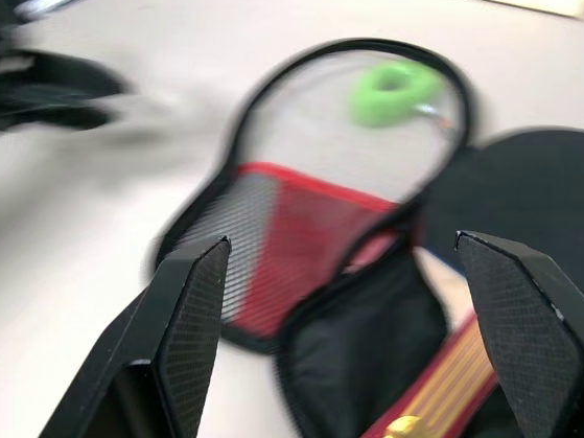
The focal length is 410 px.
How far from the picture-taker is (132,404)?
61 millimetres

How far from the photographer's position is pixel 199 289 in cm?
8.0

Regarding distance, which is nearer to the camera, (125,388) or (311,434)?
(125,388)

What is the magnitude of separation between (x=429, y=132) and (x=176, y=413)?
10.71 inches

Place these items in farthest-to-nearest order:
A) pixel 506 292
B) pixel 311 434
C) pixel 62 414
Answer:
pixel 311 434, pixel 506 292, pixel 62 414

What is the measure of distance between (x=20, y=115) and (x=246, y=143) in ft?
0.488

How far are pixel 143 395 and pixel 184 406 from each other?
0.010m

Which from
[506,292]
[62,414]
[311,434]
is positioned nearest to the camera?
[62,414]

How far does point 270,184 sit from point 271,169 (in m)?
0.014

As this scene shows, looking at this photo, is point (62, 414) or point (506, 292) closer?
point (62, 414)

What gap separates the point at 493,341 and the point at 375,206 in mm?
174

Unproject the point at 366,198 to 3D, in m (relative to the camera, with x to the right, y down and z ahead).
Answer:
(0.049, -0.014, 0.266)

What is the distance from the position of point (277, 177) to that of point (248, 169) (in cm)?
2.3

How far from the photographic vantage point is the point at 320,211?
0.266 metres

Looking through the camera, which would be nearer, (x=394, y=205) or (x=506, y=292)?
(x=506, y=292)

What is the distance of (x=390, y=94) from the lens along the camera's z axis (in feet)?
0.997

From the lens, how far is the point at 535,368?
0.071 metres

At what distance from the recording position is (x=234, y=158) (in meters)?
0.303

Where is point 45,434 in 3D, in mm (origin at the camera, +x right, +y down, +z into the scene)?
(-33, 29, 55)

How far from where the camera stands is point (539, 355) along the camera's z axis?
70 mm

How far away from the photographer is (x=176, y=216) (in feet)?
0.905

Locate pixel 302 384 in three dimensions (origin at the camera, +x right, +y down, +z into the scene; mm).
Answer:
(5, 79, 195)

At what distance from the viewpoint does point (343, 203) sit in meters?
0.267
